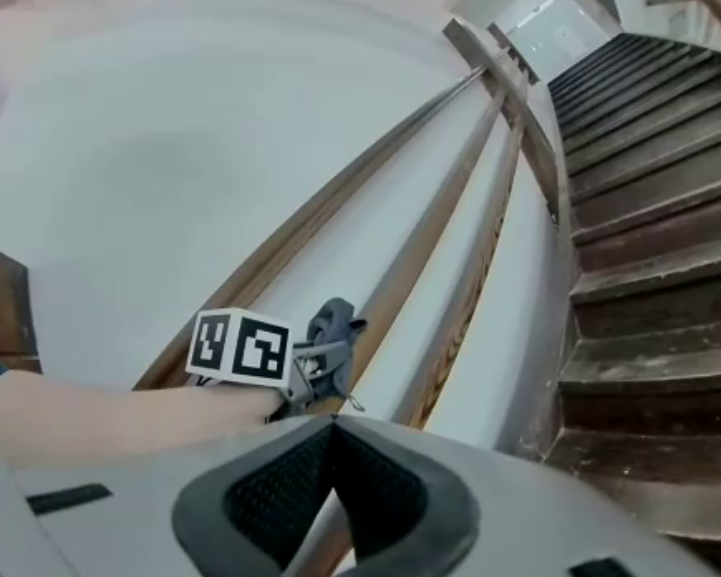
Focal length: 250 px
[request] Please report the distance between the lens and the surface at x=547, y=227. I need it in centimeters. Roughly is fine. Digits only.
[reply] 112
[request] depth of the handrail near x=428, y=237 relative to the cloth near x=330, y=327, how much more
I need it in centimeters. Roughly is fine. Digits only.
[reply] 15
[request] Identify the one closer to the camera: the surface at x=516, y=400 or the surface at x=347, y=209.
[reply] surface at x=347, y=209
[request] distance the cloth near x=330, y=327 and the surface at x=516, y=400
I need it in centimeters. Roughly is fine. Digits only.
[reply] 73
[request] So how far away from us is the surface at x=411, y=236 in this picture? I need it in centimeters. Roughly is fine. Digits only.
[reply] 52
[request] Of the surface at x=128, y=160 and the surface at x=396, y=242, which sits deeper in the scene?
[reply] surface at x=396, y=242
